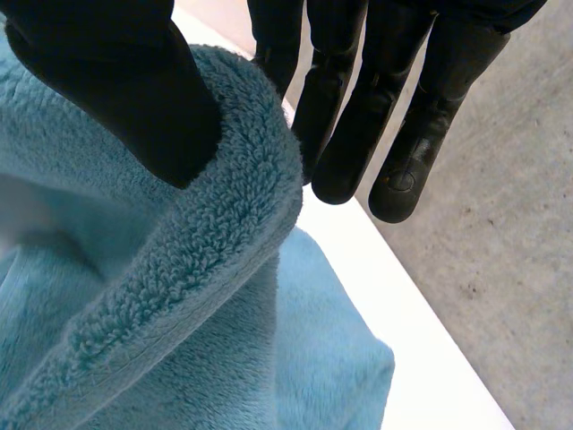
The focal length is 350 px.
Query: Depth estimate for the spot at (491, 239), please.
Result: 57.8 cm
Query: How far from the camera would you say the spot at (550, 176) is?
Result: 54.0 cm
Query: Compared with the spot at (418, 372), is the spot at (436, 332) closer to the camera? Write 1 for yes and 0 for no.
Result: 0
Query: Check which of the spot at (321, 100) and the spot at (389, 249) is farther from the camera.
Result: the spot at (389, 249)
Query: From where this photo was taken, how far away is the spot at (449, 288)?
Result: 60.9 cm
